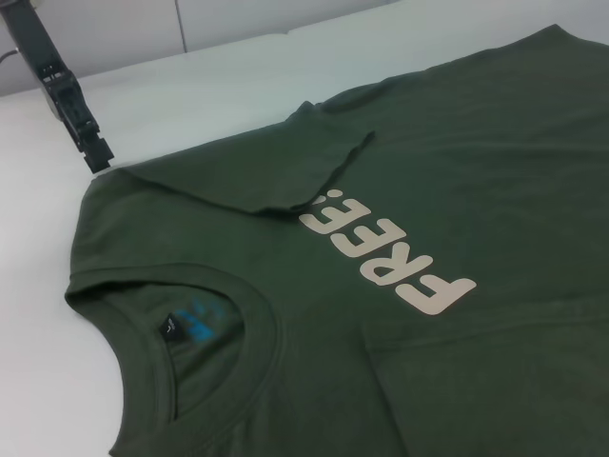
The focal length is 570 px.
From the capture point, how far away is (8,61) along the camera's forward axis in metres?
0.808

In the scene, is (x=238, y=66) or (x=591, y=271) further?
(x=238, y=66)

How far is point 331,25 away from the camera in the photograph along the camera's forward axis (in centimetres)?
96.8

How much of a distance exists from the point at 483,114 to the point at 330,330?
0.356 metres

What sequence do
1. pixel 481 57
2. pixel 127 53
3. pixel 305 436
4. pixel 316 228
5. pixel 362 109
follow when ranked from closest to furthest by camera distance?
pixel 305 436 < pixel 316 228 < pixel 362 109 < pixel 481 57 < pixel 127 53

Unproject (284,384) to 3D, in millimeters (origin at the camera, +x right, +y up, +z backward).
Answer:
(-14, -86, -322)

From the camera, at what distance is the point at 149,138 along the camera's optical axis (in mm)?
639

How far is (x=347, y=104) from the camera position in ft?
2.132

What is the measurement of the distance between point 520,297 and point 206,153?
0.333 m

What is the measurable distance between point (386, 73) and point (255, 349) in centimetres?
50.3

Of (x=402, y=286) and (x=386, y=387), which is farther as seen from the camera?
(x=402, y=286)

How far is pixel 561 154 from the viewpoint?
520mm

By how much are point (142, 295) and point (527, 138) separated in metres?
0.382

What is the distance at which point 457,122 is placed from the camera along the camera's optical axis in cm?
59.9

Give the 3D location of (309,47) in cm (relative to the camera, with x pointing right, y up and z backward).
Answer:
(-0.1, 27.7, -87.4)

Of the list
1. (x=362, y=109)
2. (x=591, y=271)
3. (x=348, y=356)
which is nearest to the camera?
(x=348, y=356)

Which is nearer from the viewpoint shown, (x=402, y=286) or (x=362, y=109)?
(x=402, y=286)

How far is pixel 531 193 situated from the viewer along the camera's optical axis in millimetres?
470

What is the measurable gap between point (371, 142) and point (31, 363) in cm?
36.0

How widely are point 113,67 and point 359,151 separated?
49.8 cm

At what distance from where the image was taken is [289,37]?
0.923 meters

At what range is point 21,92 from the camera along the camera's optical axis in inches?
31.64

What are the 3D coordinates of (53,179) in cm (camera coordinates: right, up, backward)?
(-25.3, 5.1, -57.5)
